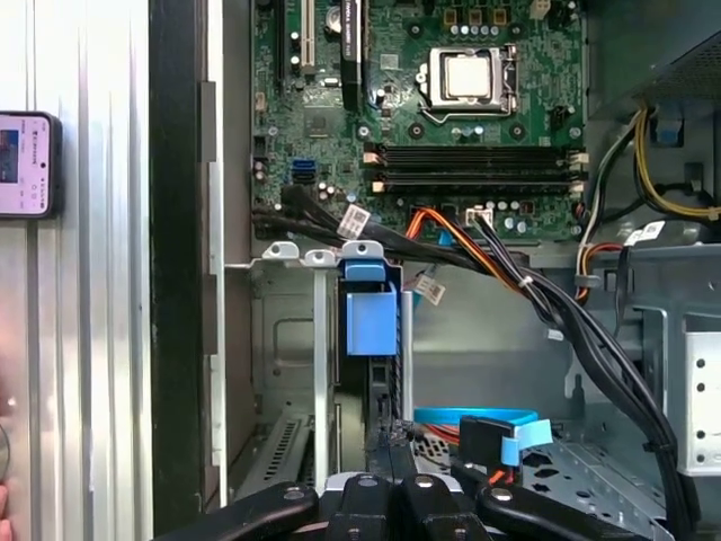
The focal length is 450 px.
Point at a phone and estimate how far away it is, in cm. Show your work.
Position in the image: (25, 163)
Opposite edges: (30, 112), (30, 218)
Apparent span = 218 - 112 = 106 px
Real span ~ 7.8 cm
Depth = focal length * real span / apparent span = 450 * 7.8 / 106 = 33.1 cm
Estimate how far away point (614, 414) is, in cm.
30.0
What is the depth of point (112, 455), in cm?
34.5
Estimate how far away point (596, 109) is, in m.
0.329
